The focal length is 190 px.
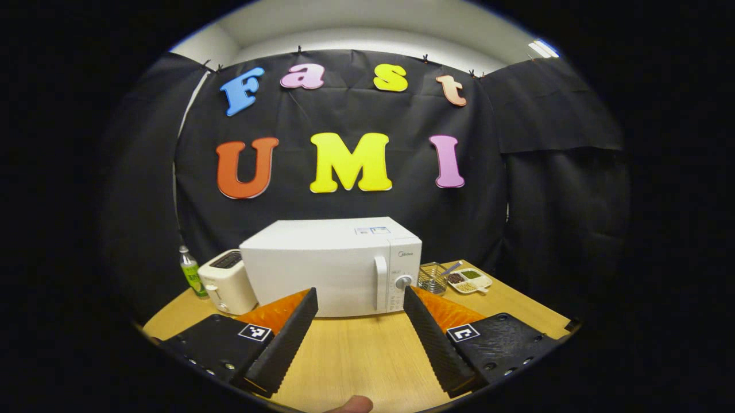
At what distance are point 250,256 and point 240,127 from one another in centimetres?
71.5

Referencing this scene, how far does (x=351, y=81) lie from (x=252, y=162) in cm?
65.1

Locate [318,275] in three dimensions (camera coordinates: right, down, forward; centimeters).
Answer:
(-10.1, 15.7, 35.7)

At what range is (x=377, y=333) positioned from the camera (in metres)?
0.333

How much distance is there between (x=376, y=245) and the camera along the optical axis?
1.212ft

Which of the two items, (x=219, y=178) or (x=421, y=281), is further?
(x=219, y=178)

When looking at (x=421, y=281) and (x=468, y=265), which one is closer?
(x=421, y=281)

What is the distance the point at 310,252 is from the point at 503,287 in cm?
63.5

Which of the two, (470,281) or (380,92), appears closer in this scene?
(470,281)

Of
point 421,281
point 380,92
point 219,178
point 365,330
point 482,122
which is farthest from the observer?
point 482,122

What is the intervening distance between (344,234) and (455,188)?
65.2cm

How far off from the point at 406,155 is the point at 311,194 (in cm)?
46.4

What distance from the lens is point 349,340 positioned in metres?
0.308

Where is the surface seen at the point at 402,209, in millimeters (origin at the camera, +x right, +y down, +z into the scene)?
(157, -1, 784)

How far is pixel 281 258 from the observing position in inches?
13.38

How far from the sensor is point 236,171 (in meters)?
0.646

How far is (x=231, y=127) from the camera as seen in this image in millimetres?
616

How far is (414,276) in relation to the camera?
393 millimetres

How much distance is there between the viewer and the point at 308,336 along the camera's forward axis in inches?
12.02

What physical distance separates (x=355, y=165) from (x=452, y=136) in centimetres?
53.1

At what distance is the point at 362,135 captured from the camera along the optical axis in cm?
75.3

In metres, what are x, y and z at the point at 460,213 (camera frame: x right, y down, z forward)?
(0.475, 0.019, 0.842)

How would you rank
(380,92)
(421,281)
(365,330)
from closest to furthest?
(365,330) → (421,281) → (380,92)
